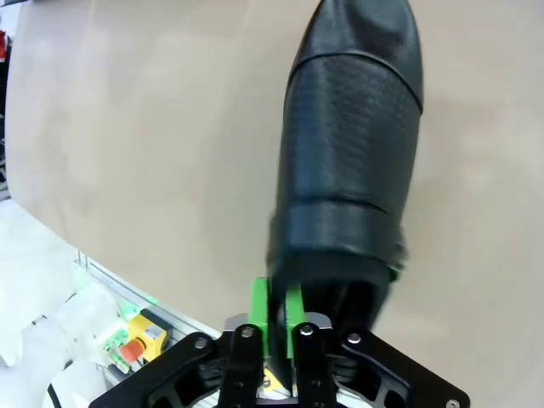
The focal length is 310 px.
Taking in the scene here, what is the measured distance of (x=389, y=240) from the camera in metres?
0.124

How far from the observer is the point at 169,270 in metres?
0.318

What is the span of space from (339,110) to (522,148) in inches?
6.05

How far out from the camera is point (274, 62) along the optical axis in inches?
8.69

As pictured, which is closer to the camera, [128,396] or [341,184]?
[128,396]

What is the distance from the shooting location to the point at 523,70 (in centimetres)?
15.1

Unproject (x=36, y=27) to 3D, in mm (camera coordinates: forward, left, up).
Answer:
(329, 386, 297)

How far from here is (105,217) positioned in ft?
1.115

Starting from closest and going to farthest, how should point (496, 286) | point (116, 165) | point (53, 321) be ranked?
point (496, 286) < point (116, 165) < point (53, 321)

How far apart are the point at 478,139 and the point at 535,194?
6.4cm

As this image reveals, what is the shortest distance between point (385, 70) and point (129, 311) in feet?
2.115

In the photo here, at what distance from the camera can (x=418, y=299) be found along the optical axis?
22.4 cm

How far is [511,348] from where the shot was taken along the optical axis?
198 mm

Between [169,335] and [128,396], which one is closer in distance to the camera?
[128,396]

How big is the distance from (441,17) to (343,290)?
0.644ft

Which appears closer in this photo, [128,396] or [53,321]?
[128,396]

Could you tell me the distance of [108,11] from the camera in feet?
0.879

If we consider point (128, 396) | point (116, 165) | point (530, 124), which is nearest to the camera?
point (128, 396)

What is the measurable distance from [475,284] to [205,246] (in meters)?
0.243

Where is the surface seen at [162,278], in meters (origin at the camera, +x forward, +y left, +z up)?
(0.326, 0.123, -0.077)

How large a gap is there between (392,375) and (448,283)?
164mm

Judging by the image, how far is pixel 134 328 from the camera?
518 mm

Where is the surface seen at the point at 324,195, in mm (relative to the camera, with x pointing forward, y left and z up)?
(127, -21, 6)
